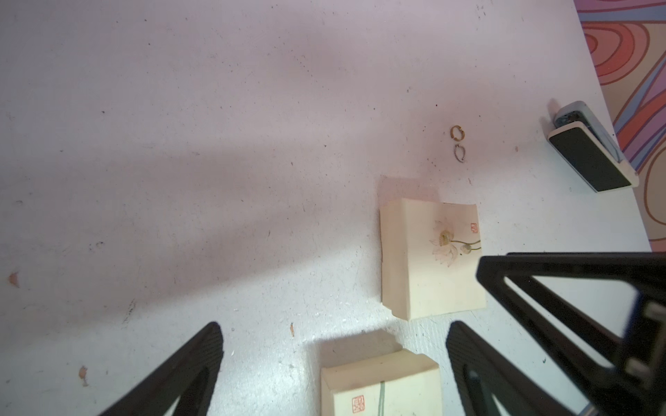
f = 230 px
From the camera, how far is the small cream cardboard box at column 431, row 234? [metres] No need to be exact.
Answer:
around 0.20 metres
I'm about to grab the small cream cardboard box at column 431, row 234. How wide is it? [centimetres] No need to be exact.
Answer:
around 9 centimetres
